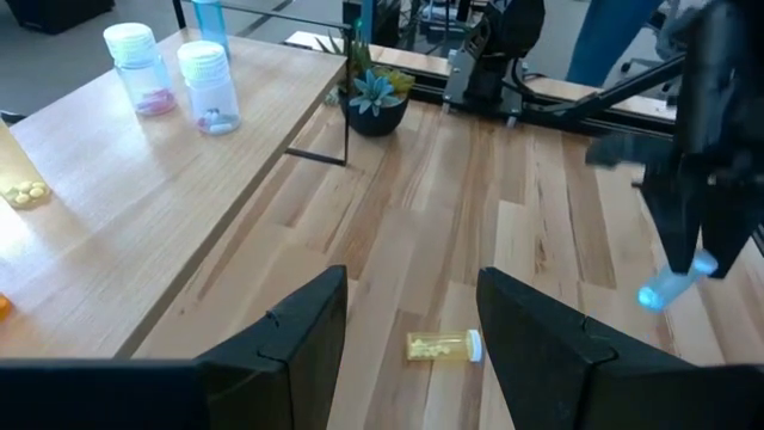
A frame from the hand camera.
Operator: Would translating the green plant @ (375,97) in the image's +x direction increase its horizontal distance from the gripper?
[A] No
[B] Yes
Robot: A
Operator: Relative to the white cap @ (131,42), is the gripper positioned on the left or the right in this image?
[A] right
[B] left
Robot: A
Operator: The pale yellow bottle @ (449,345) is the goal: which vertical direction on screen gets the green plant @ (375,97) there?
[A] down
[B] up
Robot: A
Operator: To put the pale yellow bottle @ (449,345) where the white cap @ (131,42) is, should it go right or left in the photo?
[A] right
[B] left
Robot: B
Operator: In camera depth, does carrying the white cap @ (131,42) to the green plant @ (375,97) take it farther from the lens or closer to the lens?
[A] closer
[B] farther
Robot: B
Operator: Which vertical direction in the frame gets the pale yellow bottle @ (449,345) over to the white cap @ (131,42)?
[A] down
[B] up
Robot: B
